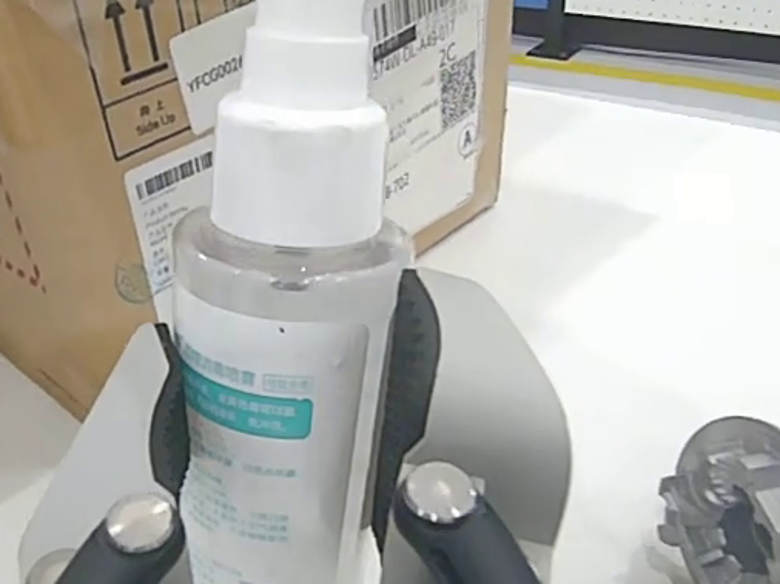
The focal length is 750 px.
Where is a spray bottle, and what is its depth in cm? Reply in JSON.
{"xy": [284, 282], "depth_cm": 10.1}
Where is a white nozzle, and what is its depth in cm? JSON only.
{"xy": [298, 159], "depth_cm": 9.9}
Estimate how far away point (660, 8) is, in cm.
217.5
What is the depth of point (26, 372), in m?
0.313
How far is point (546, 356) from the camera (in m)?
0.292
